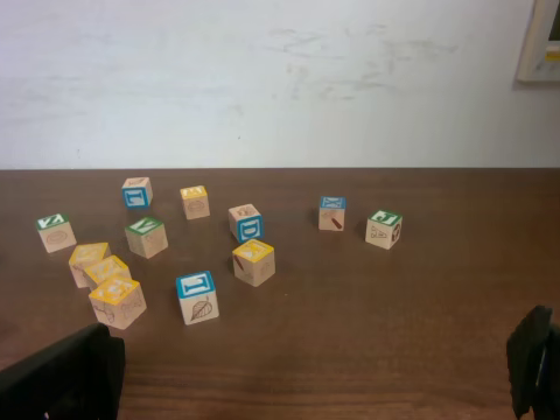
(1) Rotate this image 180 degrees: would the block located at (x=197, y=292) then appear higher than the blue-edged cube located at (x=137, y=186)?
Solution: yes
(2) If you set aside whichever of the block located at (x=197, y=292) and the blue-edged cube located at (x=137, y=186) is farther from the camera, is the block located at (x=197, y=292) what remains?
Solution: yes
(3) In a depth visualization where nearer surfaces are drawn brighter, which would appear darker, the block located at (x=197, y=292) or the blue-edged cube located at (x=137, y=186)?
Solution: the blue-edged cube
